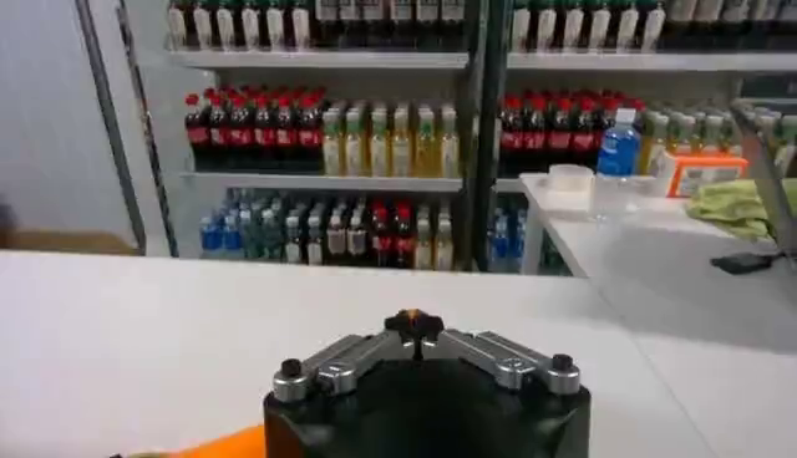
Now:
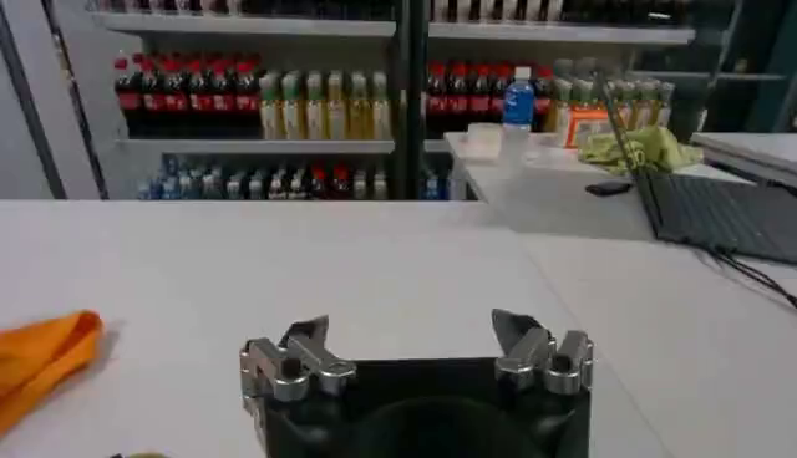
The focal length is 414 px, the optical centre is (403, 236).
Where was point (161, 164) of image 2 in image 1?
[224, 196]
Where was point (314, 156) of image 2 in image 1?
[376, 192]
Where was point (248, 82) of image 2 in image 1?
[312, 116]
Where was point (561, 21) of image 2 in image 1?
[657, 49]
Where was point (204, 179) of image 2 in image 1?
[264, 213]
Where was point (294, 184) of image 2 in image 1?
[354, 221]
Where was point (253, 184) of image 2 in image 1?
[312, 220]
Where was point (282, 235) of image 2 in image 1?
[338, 320]
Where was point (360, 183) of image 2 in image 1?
[423, 222]
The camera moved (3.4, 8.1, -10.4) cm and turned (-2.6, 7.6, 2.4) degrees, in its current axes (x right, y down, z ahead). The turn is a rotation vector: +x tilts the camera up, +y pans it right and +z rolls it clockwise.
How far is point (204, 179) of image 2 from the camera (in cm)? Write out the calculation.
In image 1: (264, 213)
Lens distortion: small
With the camera's turn undone = (264, 213) rotated by (2.6, -7.6, -2.4) degrees = (198, 200)
Parallax in y = 200 - 179 = 21 px
Pixels from centre = 200 - 236 = -36 px
Depth = (focal length * move down - pixels from centre * move ahead) / parallax = (414 * 8.1 - (-36) * (-10.4)) / 21 = (3353.4 - 374.4) / 21 = 2979 / 21 = 141.9 cm
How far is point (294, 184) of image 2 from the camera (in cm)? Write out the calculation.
In image 1: (354, 221)
Lens distortion: small
With the camera's turn undone = (354, 221) rotated by (2.6, -7.6, -2.4) degrees = (296, 205)
Parallax in y = 205 - 184 = 21 px
Pixels from centre = 205 - 236 = -31 px
Depth = (focal length * move down - pixels from centre * move ahead) / parallax = (414 * 8.1 - (-31) * (-10.4)) / 21 = (3353.4 - 322.4) / 21 = 3031 / 21 = 144.3 cm
